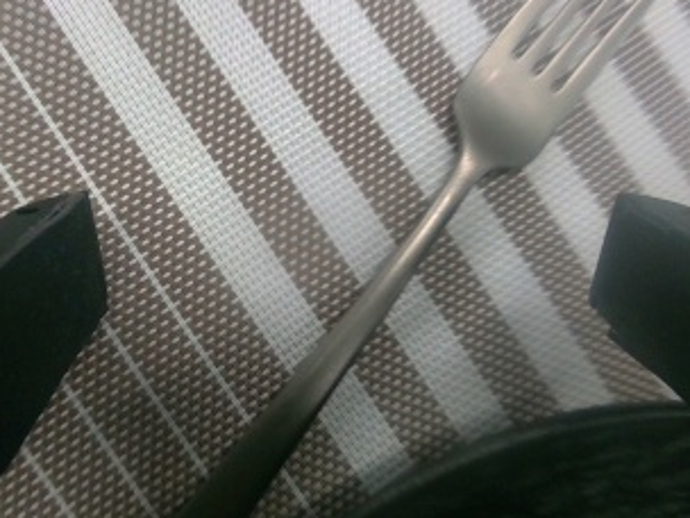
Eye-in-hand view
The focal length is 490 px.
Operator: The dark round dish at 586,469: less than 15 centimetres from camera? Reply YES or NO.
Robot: YES
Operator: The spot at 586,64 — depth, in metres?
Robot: around 0.113 metres
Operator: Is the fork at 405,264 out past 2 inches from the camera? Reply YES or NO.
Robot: YES
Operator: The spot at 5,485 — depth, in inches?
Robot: around 3.5 inches
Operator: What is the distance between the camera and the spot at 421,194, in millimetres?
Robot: around 107 millimetres
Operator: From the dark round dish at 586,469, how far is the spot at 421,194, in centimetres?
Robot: around 6.0 centimetres
